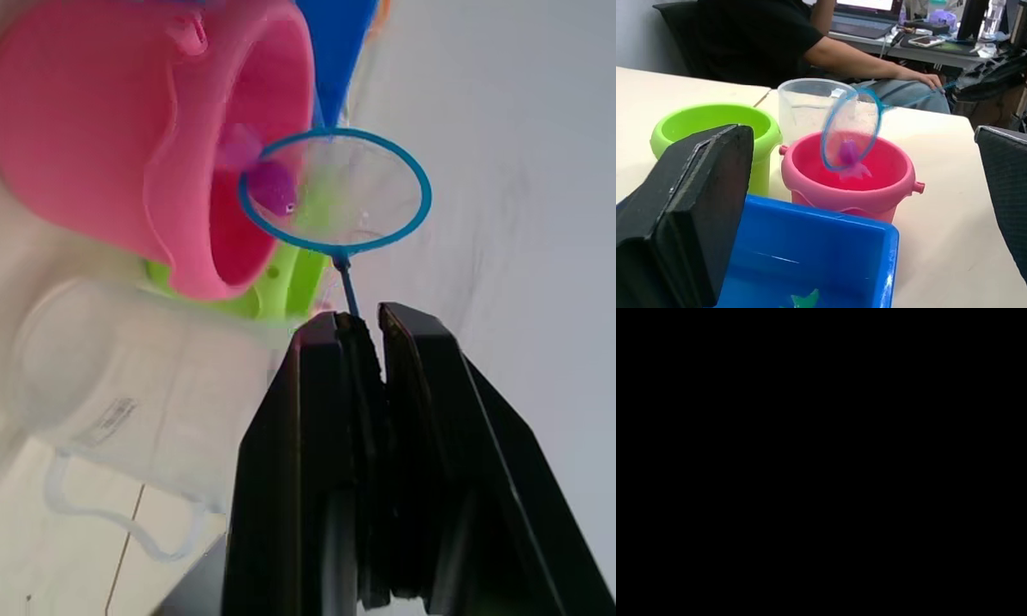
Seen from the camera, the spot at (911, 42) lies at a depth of 46.3 inches.
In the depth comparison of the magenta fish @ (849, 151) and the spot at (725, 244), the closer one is the spot at (725, 244).
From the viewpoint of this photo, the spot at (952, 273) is 11.9 inches away.
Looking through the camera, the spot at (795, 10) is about 34.5 inches away.
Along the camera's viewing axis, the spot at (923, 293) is 11.2 inches out.
